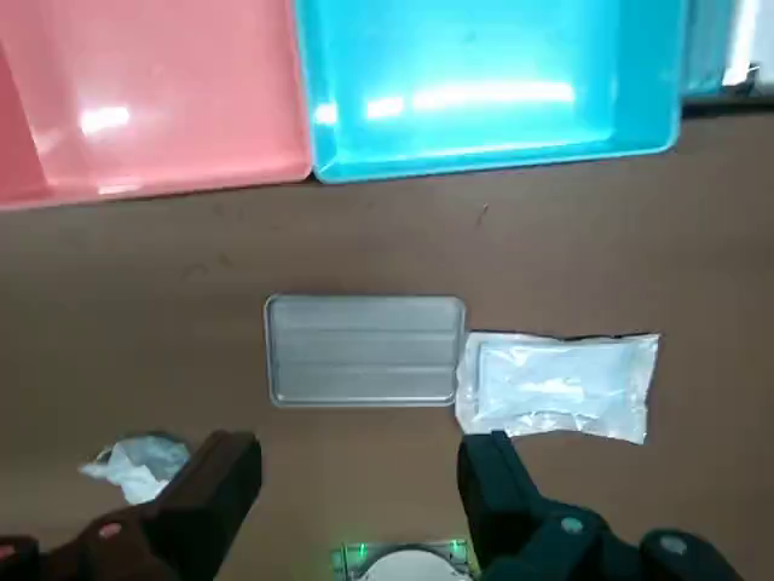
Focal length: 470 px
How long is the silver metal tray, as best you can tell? Maybe 23.5 cm.
